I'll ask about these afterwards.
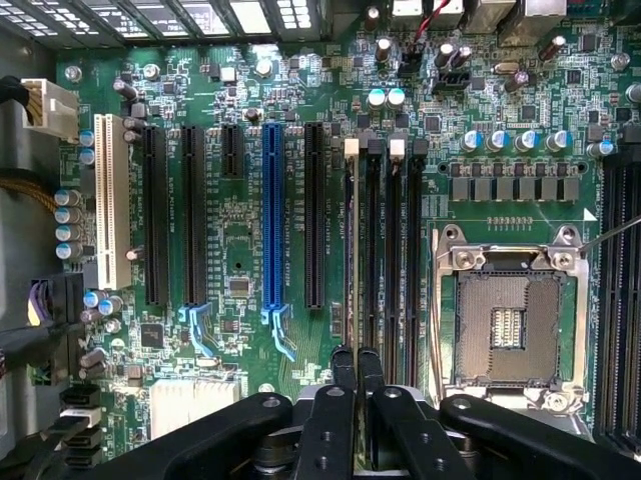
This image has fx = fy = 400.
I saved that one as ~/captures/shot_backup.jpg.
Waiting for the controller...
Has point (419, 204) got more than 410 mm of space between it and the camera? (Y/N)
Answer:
N
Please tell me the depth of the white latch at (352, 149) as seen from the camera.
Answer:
178 mm
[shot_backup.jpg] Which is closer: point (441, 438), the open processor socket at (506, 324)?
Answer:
point (441, 438)
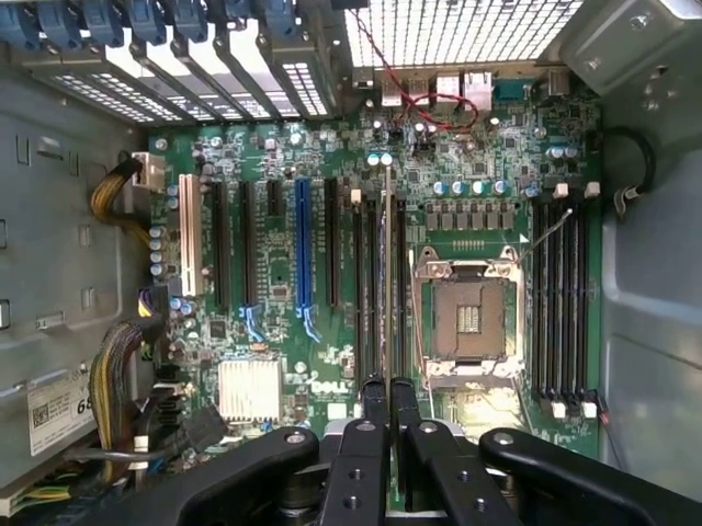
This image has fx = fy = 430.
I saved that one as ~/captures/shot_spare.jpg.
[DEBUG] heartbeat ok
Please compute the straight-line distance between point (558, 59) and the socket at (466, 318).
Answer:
173 mm
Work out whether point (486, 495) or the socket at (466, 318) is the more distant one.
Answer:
the socket at (466, 318)
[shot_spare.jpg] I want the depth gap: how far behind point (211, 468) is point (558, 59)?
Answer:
170 mm
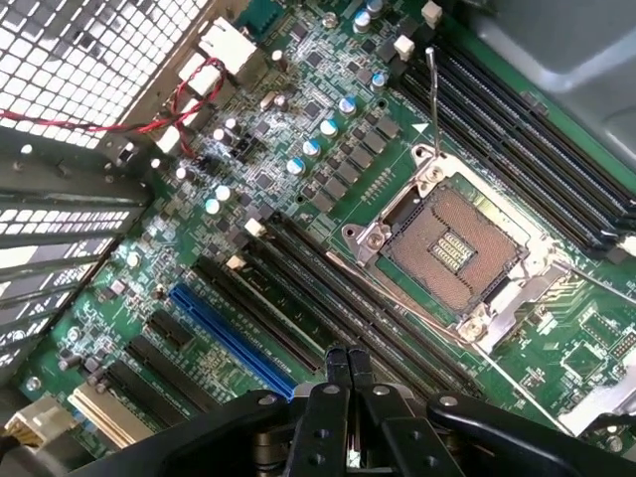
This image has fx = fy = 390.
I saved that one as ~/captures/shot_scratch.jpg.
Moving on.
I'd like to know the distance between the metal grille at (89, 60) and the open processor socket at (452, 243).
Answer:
181 mm
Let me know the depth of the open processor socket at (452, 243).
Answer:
207 mm
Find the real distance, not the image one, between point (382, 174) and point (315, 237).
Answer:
49 mm
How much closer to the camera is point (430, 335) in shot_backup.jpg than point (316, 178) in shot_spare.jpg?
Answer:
112 mm
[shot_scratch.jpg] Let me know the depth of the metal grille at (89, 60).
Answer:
141 mm
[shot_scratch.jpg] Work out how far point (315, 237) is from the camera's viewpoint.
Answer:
213 mm
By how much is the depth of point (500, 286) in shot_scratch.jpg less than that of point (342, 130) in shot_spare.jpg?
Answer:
100 mm
